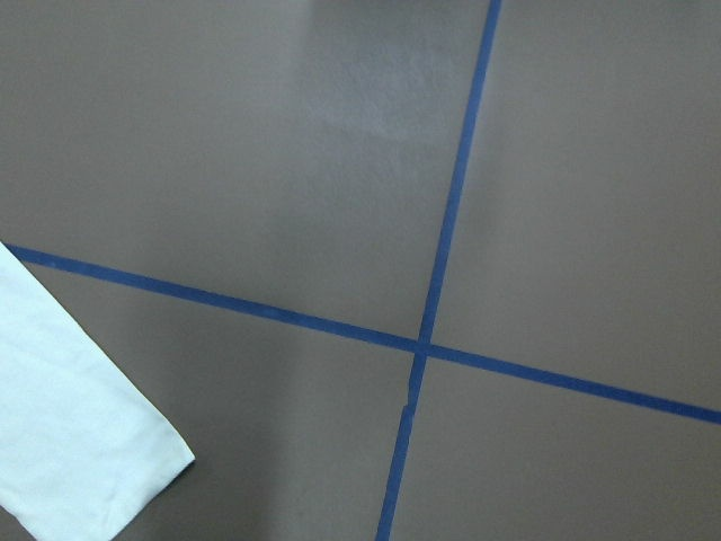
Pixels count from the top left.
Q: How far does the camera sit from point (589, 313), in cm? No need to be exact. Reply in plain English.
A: Close to 42 centimeters.
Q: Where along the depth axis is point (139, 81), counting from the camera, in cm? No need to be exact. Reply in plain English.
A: Around 42 centimeters.
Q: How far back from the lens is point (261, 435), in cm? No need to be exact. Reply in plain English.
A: 39 centimeters or so.
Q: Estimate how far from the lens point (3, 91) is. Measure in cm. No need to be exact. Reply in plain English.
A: Roughly 41 centimeters from the viewpoint.
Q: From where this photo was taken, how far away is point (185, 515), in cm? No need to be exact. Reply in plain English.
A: About 38 centimeters.
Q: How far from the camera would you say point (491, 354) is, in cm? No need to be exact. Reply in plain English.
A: Point (491, 354) sits about 41 centimeters away.
